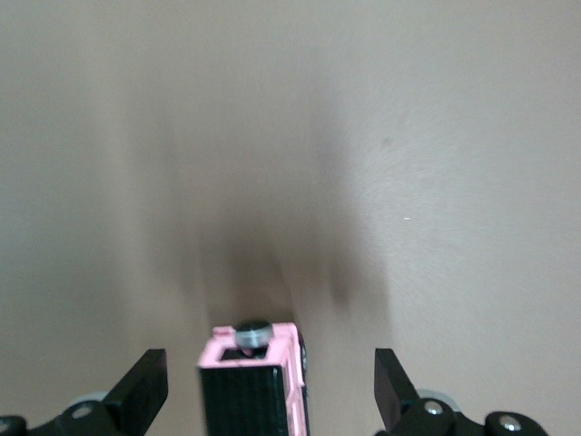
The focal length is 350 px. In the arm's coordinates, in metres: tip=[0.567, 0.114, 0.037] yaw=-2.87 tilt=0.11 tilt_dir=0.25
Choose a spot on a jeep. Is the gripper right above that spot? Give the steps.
Jeep: at (255, 390)
Spot straight below the gripper: (271, 355)
Gap right in the picture ≈ -0.004 m
Gap up in the picture ≈ -0.007 m
Picture right, in the arm's axes = (cos(yaw), sin(yaw)) = (cos(-2.87), sin(-2.87)) = (-0.963, -0.268)
Picture up, in the arm's axes = (-sin(yaw), cos(yaw)) = (0.268, -0.963)
Move = gap right × picture right + gap up × picture up = -0.004 × (-0.963, -0.268) + (-0.007) × (0.268, -0.963) = (0.002, 0.008) m
Goal = tip + move = (0.567, 0.114) + (0.002, 0.008) = (0.569, 0.122) m
Distance to move = √(0.002² + 0.008²) = 0.008 m
Lined up (within 0.02 m)? 0.008 < 0.02, so yes
